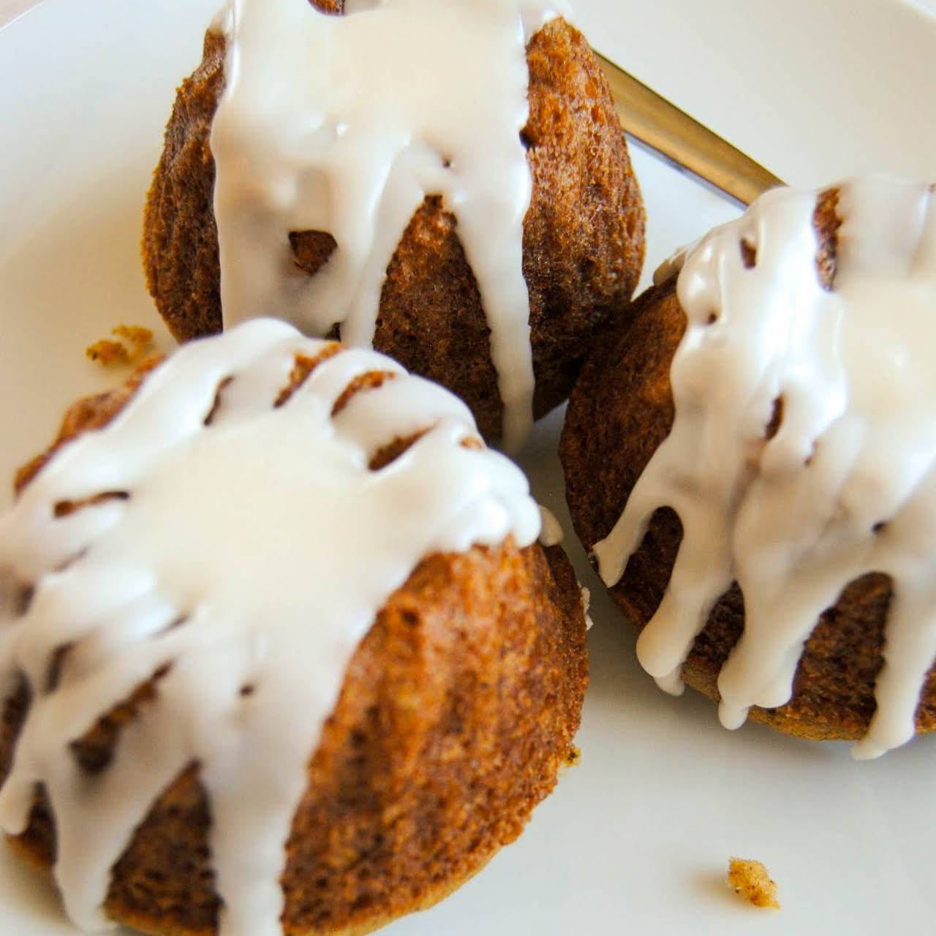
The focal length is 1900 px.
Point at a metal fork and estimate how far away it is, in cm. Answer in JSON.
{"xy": [685, 137], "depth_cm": 26.4}
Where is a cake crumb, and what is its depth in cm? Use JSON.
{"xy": [122, 346], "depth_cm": 23.8}
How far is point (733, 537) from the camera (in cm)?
20.1
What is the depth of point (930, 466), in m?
0.194
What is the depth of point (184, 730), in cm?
17.8
